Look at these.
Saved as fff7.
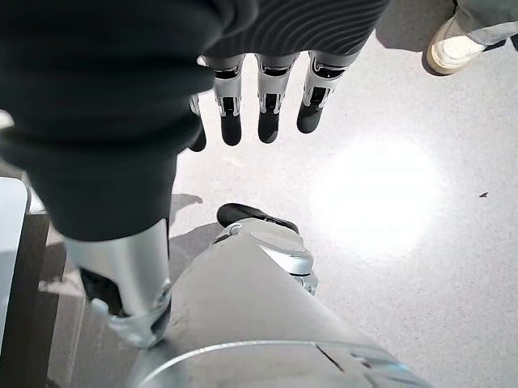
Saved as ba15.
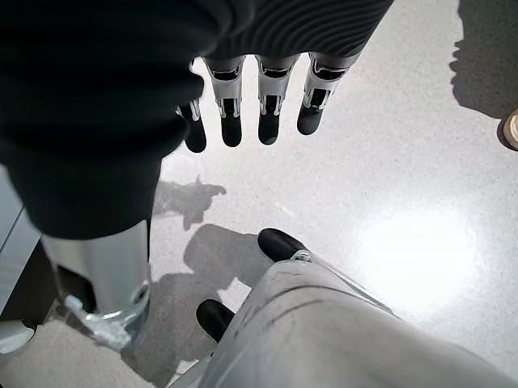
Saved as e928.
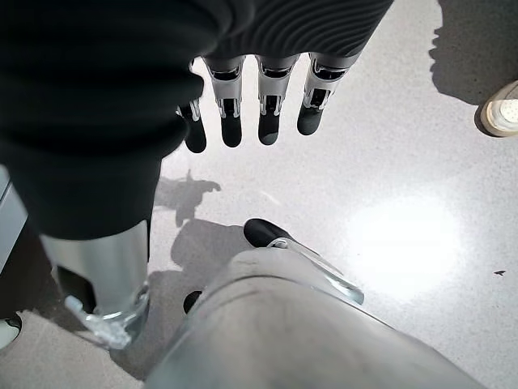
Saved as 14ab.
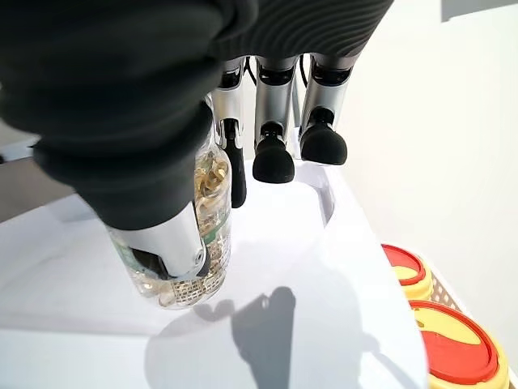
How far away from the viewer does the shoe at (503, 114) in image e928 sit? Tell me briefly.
Approximately 470 millimeters.
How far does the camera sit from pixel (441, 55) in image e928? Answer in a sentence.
I'd say 570 millimeters.
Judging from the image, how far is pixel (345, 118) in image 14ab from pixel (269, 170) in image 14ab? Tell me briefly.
~631 millimeters
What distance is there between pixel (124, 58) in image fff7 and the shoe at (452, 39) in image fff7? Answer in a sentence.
My estimate is 690 millimeters.
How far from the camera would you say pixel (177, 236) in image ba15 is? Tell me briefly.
721 millimeters.
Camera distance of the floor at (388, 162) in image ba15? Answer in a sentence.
That's 556 millimeters.
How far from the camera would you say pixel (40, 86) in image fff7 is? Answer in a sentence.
The camera is 45 millimeters from pixel (40, 86) in image fff7.
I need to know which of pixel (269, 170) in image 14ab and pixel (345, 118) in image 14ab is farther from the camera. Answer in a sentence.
Pixel (345, 118) in image 14ab is further.
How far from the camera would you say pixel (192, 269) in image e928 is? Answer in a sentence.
That's 678 millimeters.
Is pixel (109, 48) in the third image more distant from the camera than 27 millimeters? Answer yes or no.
yes
